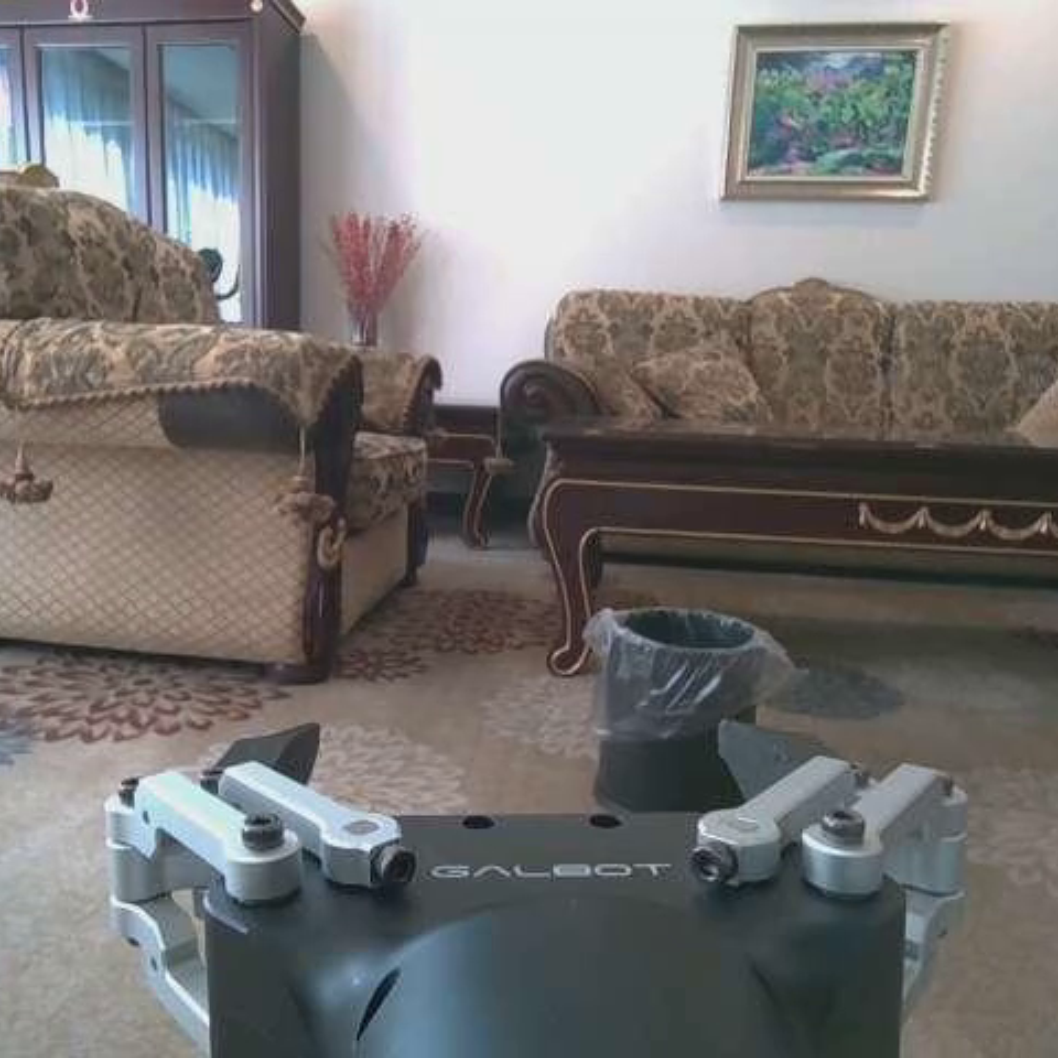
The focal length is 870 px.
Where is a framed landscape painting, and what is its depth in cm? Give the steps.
Position in the image: (834, 104)
Edge pixels: (731, 109), (938, 112)
Span in the image = √((938 - 731)² + (112 - 109)²) = 207 px
Physical span ≈ 78.8 cm
Depth = focal length × physical span / span in the image = 870 × 78.8 / 207 = 331.2 cm
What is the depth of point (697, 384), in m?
3.13
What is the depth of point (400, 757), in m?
1.40
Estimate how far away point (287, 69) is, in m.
3.54
